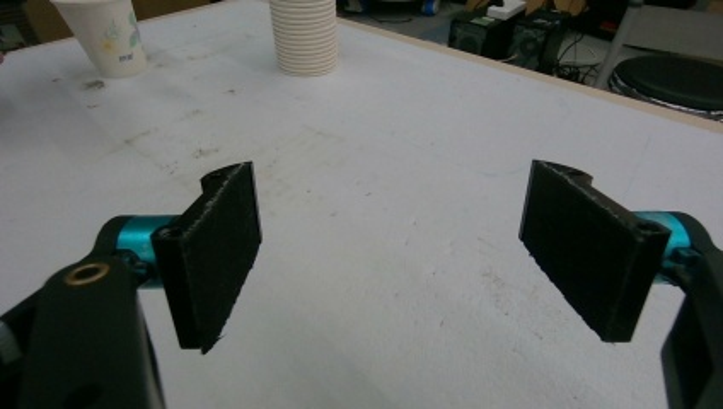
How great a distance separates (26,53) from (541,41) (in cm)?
165.3

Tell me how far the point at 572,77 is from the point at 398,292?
2.000 metres

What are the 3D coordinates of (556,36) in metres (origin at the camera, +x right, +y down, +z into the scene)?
(0.861, -0.738, 1.621)

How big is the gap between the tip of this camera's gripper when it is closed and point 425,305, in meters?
0.109

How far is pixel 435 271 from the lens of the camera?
0.728 ft

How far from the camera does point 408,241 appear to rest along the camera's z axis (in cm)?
24.0

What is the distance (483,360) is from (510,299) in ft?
0.140

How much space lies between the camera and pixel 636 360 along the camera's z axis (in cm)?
18.3

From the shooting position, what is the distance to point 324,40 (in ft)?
1.341

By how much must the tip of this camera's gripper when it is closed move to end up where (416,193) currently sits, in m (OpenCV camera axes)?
(0.032, -0.014, 0.163)

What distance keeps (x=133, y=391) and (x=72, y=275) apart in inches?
1.36

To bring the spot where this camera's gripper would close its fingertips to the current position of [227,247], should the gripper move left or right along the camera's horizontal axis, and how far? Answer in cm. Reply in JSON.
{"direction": "left", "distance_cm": 4.1}

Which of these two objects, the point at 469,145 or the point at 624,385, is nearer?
the point at 624,385

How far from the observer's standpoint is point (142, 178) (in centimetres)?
28.7

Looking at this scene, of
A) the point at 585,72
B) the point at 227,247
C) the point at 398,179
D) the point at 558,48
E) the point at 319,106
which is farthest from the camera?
the point at 585,72

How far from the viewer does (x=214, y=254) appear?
83 millimetres

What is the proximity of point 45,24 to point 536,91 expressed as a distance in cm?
171.6

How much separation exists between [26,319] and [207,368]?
131 mm

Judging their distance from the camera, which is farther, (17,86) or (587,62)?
(587,62)

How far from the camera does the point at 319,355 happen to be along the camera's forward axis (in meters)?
0.184

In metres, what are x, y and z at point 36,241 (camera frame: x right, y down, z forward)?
(-0.211, 0.024, 0.239)

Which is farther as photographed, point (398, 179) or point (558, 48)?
point (558, 48)

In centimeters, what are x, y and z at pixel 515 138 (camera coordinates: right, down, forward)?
(13.8, -5.8, 33.0)

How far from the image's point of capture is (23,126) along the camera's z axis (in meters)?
0.343

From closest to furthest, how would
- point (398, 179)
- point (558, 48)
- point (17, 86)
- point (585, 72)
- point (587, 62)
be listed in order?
point (398, 179)
point (17, 86)
point (558, 48)
point (585, 72)
point (587, 62)

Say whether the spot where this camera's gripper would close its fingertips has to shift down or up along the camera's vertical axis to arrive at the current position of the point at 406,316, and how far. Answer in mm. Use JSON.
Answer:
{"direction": "down", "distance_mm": 54}

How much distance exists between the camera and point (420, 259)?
8.99 inches
